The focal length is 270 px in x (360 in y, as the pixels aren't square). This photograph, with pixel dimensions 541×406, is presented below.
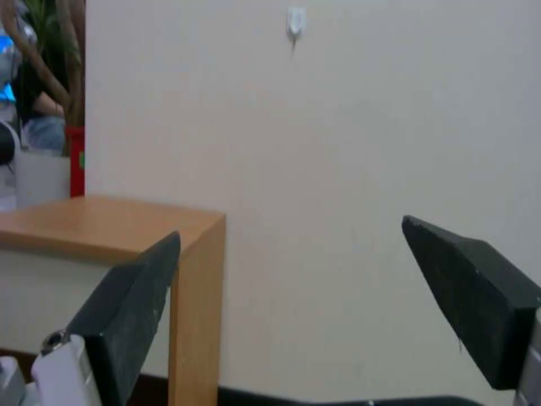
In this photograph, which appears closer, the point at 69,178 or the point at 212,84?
the point at 212,84

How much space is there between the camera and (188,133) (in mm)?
770

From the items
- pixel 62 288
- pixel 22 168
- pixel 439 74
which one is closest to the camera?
pixel 62 288

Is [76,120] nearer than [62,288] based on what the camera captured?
No

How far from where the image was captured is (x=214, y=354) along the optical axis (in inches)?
29.58

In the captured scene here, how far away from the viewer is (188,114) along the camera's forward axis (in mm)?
763

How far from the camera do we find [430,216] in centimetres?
74.9

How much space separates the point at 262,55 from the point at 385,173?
405mm

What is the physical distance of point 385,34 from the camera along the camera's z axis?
69.3 cm

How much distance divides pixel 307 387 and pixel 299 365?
0.206ft

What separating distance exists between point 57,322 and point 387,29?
858 millimetres

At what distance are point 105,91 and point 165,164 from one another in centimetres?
22.9

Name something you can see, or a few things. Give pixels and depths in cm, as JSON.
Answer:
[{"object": "table", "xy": [112, 221], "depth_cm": 57.8}]

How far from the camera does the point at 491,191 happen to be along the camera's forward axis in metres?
0.730

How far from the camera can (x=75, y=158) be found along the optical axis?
0.979 metres

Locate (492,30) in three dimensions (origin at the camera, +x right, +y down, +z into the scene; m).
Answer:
(0.546, -0.322, 0.673)

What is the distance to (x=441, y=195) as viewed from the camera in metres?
0.741

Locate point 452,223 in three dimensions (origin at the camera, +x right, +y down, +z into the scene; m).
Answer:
(0.494, 0.039, 0.748)
